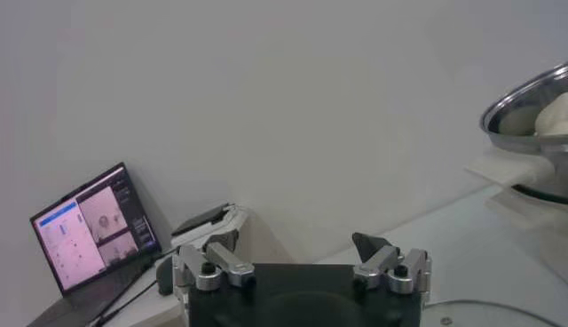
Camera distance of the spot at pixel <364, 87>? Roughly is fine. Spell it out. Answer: six hundred seventeen millimetres
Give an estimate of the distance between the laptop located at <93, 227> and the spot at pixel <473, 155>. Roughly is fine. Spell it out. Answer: nine hundred forty-nine millimetres
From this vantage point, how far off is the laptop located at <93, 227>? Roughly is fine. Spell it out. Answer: seven hundred seventy-eight millimetres
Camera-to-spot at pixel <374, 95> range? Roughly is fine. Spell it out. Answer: six hundred eighteen millimetres
